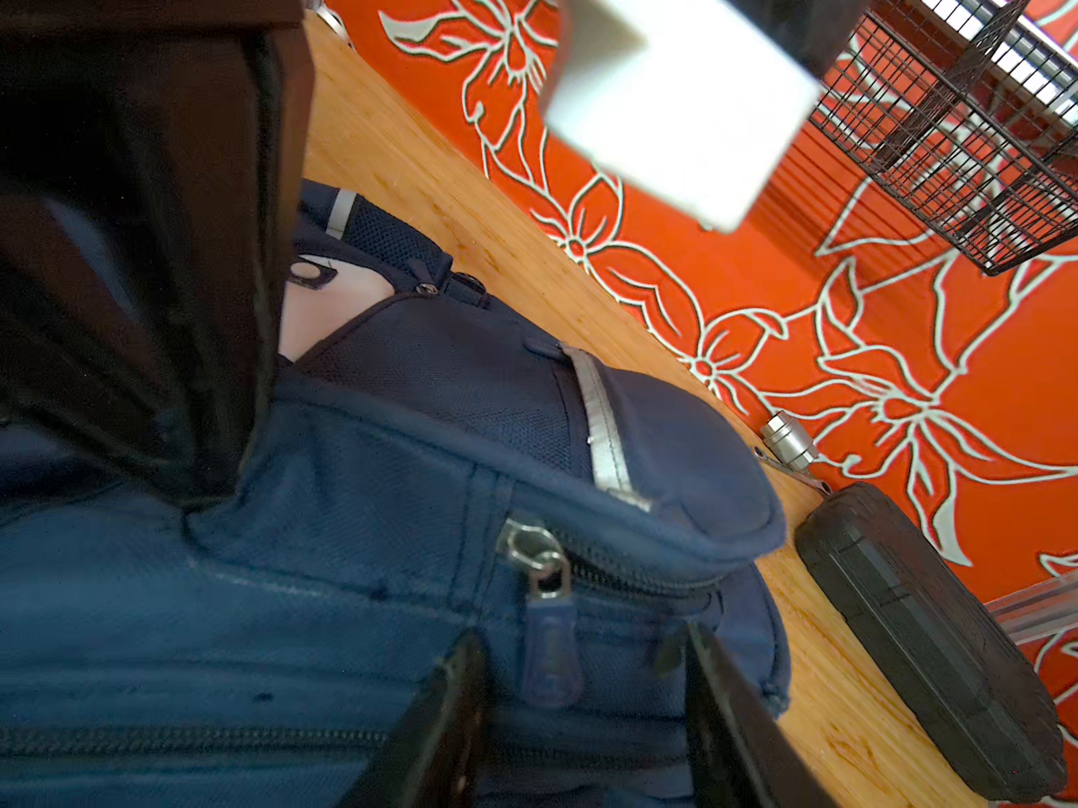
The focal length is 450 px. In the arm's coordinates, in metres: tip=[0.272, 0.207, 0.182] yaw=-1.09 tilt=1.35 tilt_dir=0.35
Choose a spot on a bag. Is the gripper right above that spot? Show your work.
Bag: pixel (486, 483)
Spot straight below the gripper: (581, 647)
Error right in the picture ≈ -0.029 m
Error up in the picture ≈ 0.023 m
Picture right, in the arm's axes = (cos(yaw), sin(yaw)) = (cos(-1.09), sin(-1.09)) = (0.462, -0.887)
Picture up, in the arm's axes = (-sin(yaw), cos(yaw)) = (0.887, 0.462)
Move = error right × picture right + error up × picture up = -0.029 × (0.462, -0.887) + 0.023 × (0.887, 0.462) = (0.007, 0.036) m
New position = tip + move = (0.272, 0.207) + (0.007, 0.036) = (0.279, 0.243) m
Length of the move = √(0.007² + 0.036²) = 0.037 m
Lined up (within 0.02 m)? 0.037 ≥ 0.02, so no
